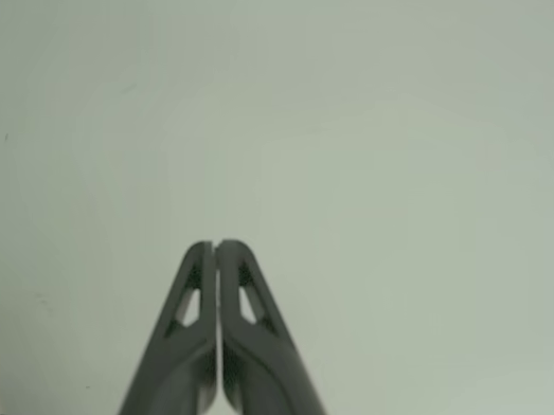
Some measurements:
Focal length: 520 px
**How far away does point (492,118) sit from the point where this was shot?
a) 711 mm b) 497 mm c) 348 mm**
a) 711 mm

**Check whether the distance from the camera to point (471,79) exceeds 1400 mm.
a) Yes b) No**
b) No

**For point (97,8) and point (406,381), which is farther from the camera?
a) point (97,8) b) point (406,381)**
b) point (406,381)

